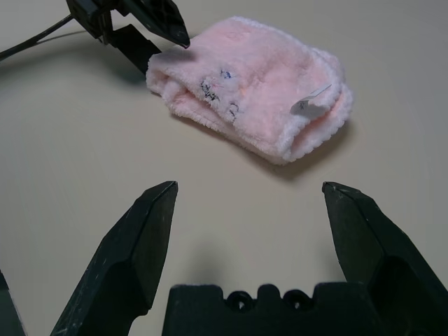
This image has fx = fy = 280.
Planning a pinch grasp on the towel: how wide is it? Roughly is fine. Say it as you would aloud.

six inches

Need the closer of the white tag and the towel to the camera.

the white tag

